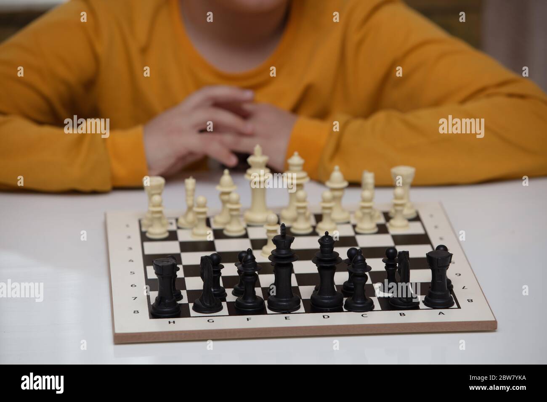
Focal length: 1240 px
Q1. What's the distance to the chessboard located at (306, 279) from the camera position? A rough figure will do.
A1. 106 cm

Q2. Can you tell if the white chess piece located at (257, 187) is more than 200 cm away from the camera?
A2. no

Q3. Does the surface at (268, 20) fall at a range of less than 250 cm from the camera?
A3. yes

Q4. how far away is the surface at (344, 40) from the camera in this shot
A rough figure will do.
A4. 143 cm

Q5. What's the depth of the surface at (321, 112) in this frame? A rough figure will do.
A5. 144 cm

